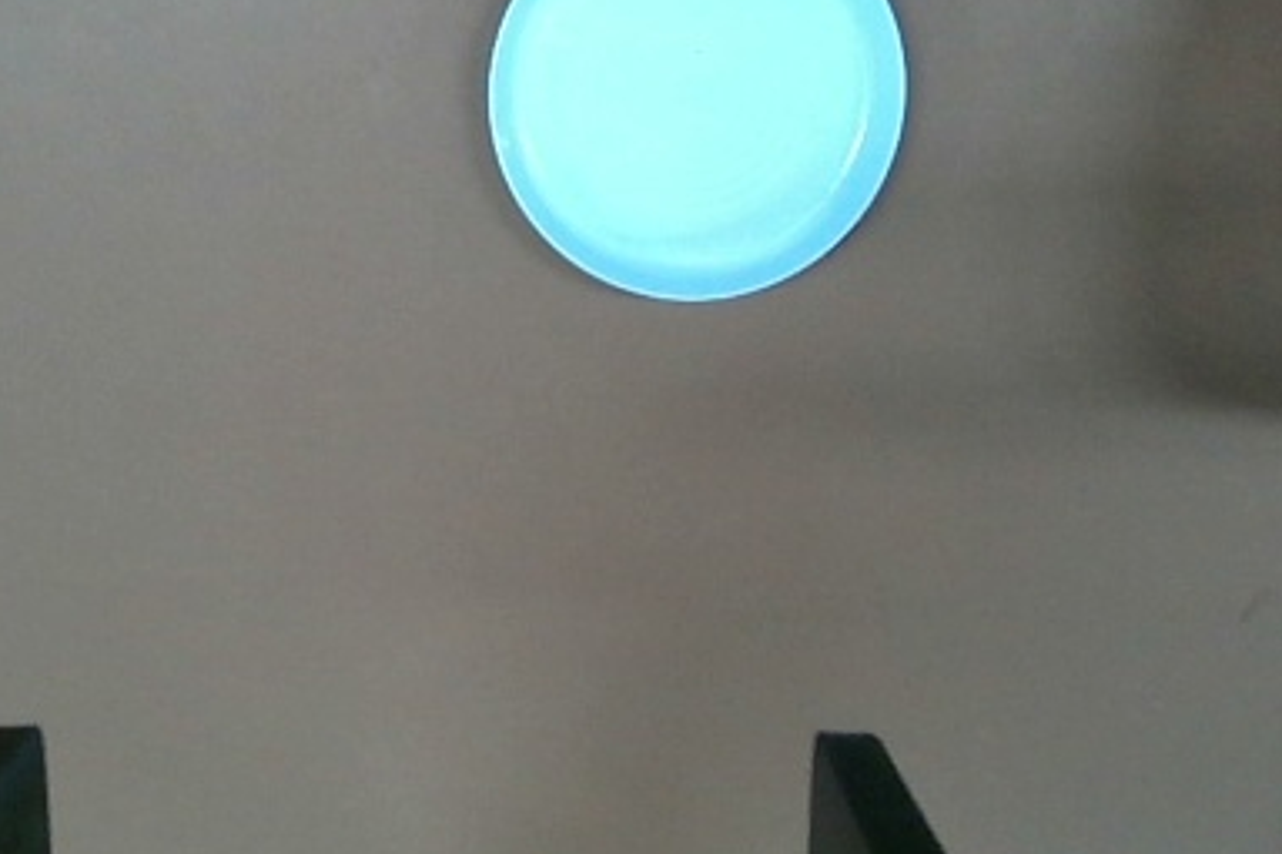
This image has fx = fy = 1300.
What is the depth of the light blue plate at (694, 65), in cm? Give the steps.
True size ~ 18.6 cm
Opposite edges: (490, 92), (905, 92)
Apparent size = 905 - 490 = 415 px
Distance from the camera = focal length * true size / apparent size = 1300 * 18.6 / 415 = 58.3 cm
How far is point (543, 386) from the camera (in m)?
0.635
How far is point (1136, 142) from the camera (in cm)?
59.2
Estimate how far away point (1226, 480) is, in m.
0.622
